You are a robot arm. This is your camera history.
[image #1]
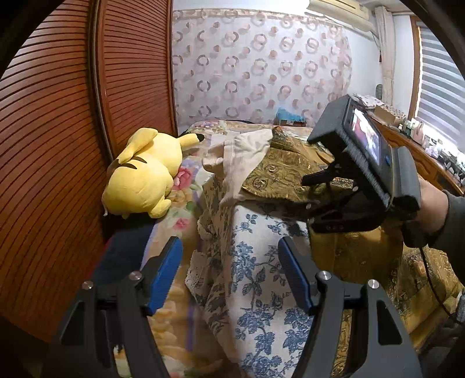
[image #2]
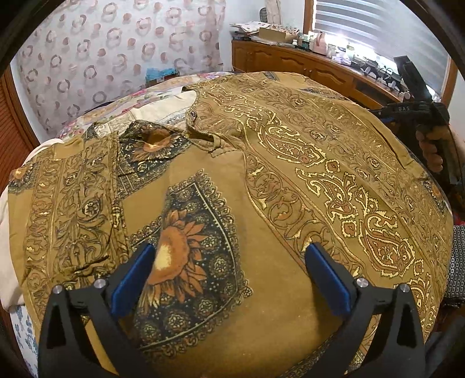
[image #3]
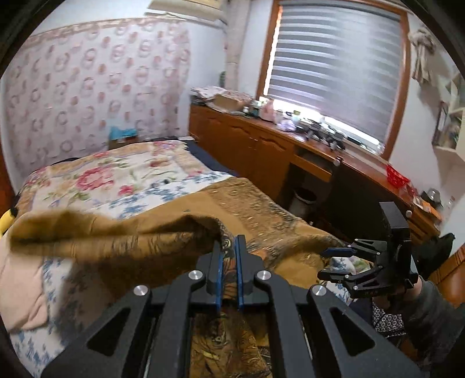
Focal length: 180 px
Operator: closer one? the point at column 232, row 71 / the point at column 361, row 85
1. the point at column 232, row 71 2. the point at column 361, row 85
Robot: 2
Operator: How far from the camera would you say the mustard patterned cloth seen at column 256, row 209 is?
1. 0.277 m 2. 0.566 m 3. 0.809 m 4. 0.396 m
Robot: 4
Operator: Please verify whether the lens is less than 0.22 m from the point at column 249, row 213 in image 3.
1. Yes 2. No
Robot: 2
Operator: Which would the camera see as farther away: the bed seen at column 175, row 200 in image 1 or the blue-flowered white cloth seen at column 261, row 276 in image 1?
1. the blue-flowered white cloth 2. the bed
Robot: 2
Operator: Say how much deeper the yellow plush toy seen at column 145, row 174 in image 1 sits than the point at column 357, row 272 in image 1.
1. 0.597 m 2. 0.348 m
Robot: 2
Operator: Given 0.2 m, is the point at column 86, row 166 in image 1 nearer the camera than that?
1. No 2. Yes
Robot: 1
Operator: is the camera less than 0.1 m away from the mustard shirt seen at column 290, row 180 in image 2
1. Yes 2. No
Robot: 2
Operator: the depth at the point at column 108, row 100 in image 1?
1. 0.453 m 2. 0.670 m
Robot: 1
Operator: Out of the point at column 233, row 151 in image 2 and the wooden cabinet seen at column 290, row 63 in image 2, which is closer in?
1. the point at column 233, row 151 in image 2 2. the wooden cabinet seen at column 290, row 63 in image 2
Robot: 1
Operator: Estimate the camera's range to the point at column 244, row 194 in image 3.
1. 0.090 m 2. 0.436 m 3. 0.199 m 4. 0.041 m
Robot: 2
